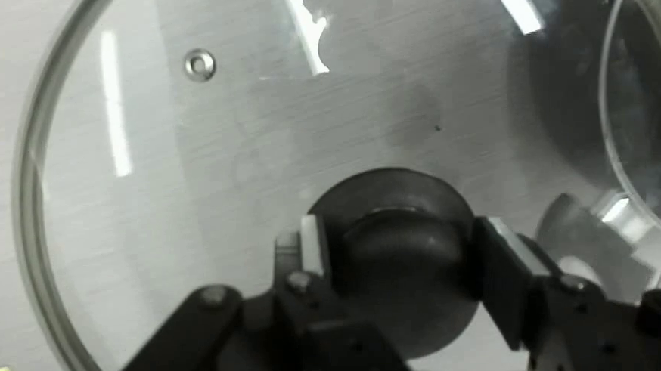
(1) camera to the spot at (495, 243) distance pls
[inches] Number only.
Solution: 6.1
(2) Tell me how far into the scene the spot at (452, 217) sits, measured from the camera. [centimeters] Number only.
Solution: 16.3
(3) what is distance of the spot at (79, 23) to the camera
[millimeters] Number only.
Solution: 189
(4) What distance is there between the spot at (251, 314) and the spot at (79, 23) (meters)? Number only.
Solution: 0.131
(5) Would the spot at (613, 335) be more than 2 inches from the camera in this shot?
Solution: yes
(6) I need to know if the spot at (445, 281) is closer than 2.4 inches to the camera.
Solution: no
